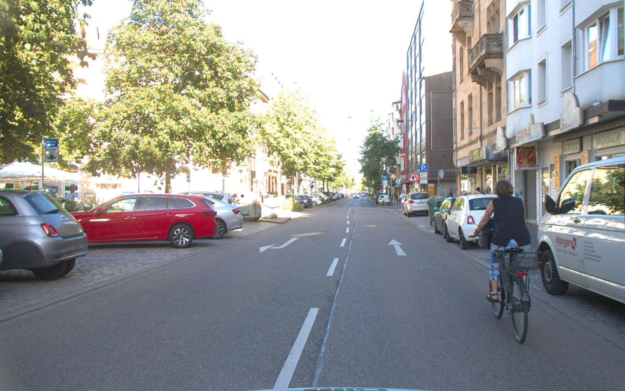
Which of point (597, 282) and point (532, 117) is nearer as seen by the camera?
point (597, 282)

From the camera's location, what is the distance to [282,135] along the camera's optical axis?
1874 inches

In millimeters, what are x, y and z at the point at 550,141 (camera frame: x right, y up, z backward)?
(9204, 1926, -20806)

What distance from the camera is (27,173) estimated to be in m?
26.1

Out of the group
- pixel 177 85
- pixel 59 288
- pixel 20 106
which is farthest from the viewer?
pixel 177 85

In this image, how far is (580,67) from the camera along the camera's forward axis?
1730 cm

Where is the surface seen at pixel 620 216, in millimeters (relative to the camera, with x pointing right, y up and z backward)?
(3503, -267, -6076)

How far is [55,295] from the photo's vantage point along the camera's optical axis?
25.7 ft

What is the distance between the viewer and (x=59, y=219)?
9.07 metres

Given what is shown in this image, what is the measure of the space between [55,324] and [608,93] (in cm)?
1456

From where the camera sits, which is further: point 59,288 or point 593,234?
point 59,288

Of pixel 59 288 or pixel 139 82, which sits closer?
pixel 59 288

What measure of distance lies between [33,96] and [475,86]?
1102 inches

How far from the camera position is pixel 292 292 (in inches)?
329

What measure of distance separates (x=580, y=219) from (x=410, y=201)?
93.3 feet

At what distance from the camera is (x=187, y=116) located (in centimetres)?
2332

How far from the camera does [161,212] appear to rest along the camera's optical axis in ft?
48.2

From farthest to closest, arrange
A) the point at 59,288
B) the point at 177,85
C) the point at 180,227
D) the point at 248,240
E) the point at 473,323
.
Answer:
1. the point at 177,85
2. the point at 248,240
3. the point at 180,227
4. the point at 59,288
5. the point at 473,323

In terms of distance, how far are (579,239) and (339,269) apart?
16.5 feet

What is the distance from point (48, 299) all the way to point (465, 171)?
28336mm

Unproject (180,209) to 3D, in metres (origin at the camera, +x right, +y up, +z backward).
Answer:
(-3.88, -0.47, -14.87)

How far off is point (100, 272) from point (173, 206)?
200 inches

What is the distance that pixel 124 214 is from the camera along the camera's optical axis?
14369 mm
